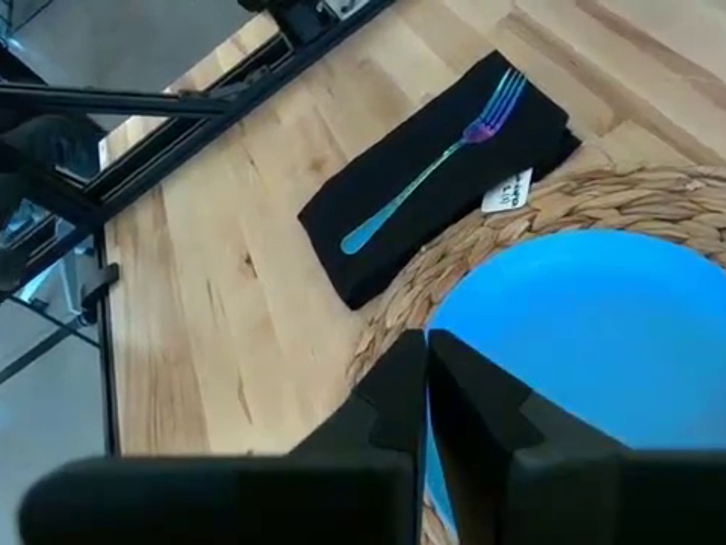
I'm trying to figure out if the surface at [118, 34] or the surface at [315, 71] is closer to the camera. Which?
surface at [315, 71]
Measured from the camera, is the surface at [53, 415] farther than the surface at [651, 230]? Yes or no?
yes
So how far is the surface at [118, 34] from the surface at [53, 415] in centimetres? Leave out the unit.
248.4
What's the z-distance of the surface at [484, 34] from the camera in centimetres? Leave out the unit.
47.0
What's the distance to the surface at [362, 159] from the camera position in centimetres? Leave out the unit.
44.2
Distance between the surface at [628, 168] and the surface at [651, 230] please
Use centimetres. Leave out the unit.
5.3
